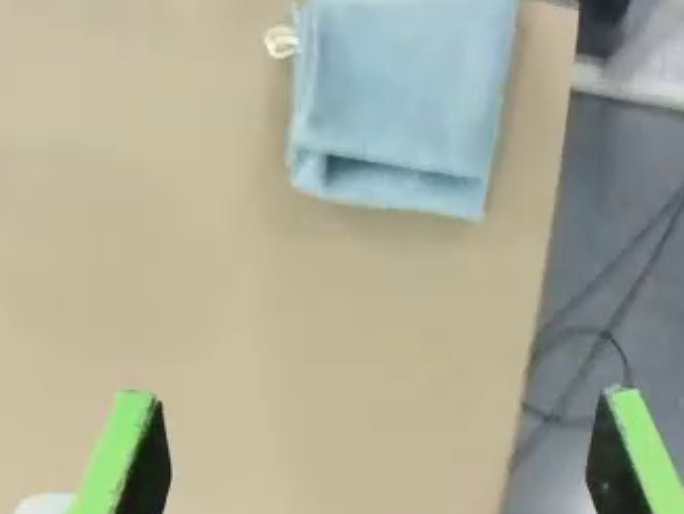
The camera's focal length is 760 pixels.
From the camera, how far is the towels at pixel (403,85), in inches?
24.5
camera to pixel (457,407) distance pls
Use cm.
62.3
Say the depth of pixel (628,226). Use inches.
58.4
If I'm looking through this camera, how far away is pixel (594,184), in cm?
149.8
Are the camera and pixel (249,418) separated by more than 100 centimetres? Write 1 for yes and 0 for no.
0
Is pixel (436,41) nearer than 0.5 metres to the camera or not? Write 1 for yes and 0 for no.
0
